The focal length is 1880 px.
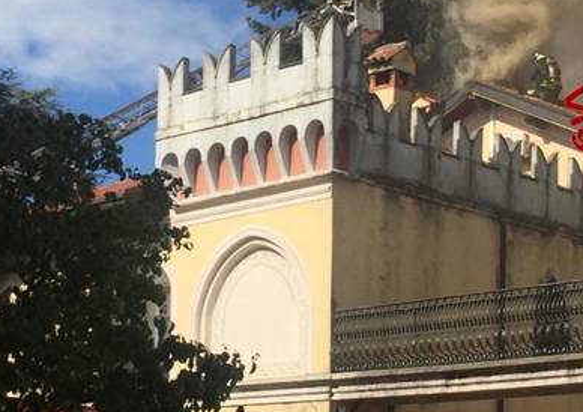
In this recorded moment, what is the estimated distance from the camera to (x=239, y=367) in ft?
60.2

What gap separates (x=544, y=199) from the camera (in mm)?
35691

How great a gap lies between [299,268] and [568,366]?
588cm

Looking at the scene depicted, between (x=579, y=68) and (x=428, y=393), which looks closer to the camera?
(x=428, y=393)

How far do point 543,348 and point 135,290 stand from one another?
1220 cm

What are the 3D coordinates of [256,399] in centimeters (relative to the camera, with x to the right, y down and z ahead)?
(-61, 334, 3246)

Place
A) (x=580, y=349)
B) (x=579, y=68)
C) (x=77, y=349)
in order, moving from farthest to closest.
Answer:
(x=579, y=68) → (x=580, y=349) → (x=77, y=349)

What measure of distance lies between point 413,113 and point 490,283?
11.1 feet

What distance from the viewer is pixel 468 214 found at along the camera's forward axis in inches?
1340

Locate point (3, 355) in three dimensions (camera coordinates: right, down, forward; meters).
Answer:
(-2.66, 1.38, 17.44)

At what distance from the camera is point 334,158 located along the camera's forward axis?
31664mm

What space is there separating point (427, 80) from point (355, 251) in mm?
28379

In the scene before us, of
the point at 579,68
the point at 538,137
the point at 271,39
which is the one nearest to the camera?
the point at 271,39

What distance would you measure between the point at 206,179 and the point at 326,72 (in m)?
3.62

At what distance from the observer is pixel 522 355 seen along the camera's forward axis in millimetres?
29390

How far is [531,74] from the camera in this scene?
199 feet

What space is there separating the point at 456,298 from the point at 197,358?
41.1ft

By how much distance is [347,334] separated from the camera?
103ft

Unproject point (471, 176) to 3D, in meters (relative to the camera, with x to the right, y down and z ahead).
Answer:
(3.29, -0.54, 34.34)

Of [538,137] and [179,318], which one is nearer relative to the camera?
[179,318]

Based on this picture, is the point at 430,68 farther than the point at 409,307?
Yes

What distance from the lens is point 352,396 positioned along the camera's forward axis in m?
30.9

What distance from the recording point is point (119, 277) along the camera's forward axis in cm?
1813
